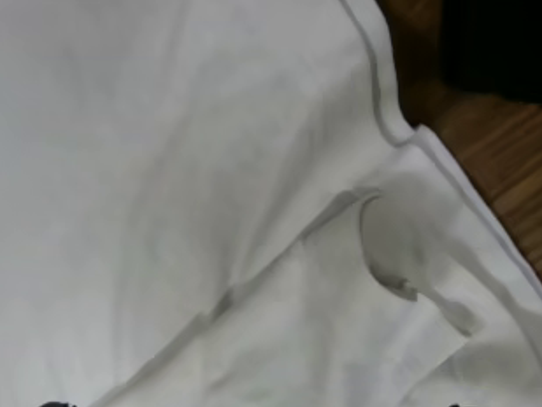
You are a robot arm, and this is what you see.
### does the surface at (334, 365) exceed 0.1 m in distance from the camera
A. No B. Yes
B

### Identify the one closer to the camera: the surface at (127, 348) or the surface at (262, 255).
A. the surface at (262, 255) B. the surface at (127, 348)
A

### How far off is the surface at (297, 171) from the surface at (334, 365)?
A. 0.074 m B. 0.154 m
A

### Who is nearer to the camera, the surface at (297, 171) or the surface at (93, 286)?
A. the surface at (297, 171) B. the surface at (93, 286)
A

